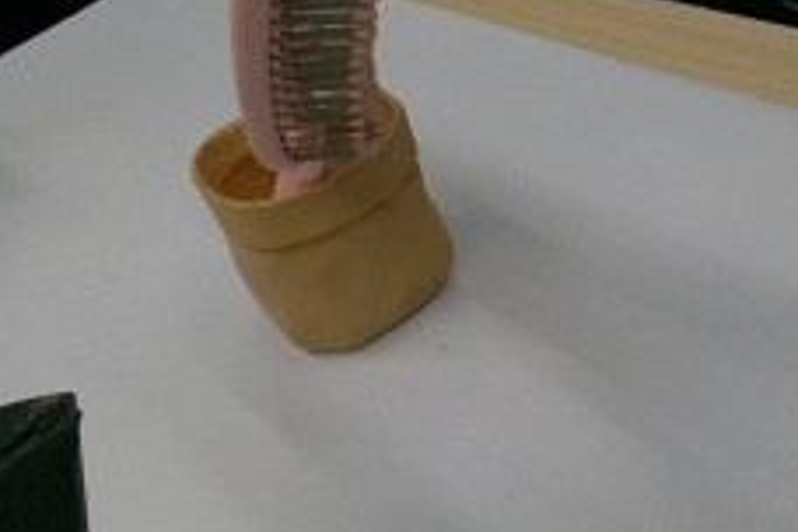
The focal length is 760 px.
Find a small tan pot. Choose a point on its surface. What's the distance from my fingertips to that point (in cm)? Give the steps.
Where the fingertips would meet: pixel (437, 404), depth ~ 11.2 cm
Small tan pot: pixel (344, 250), depth ~ 26.2 cm
Forward = object depth - fingertip depth = 26.2 - 11.2 = 15.0 cm
Right of the fingertips ~ -2.0 cm
Down from the fingertips ~ -4.4 cm
Total distance = sqrt(forward**2 + right**2 + down**2) = sqrt(15.0**2 + (-2.0)**2 + (-4.4)**2) = 15.8 cm
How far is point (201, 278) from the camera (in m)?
0.347
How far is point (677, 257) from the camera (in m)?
0.293
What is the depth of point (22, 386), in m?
0.328
